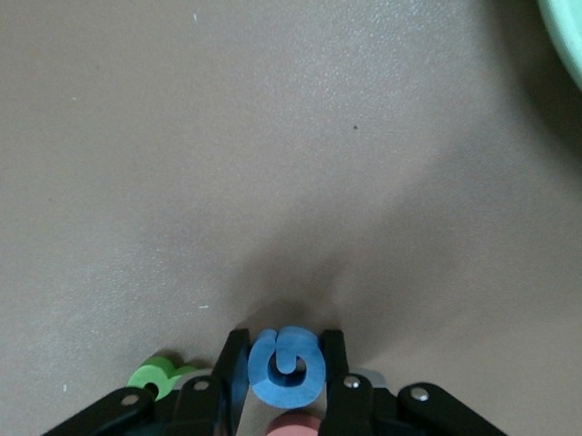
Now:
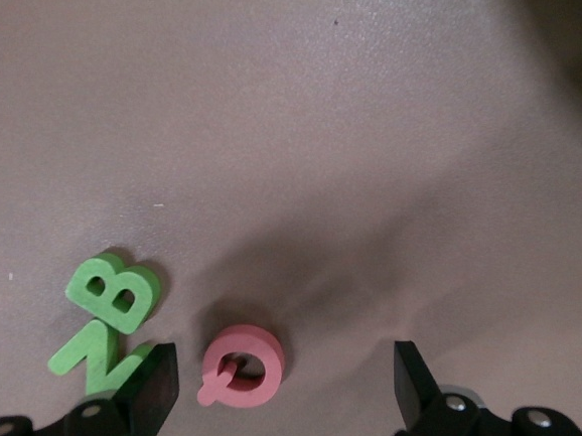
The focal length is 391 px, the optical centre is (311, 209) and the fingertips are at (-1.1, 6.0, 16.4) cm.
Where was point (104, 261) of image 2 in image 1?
[155, 367]
